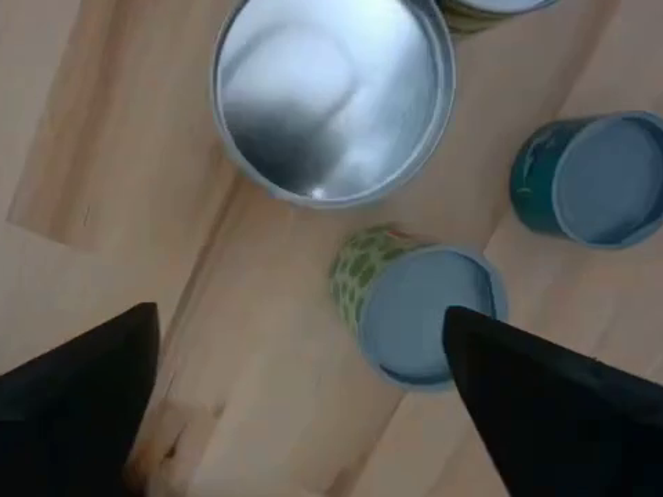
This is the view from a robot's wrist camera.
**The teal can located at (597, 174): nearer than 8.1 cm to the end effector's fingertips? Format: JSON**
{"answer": false}

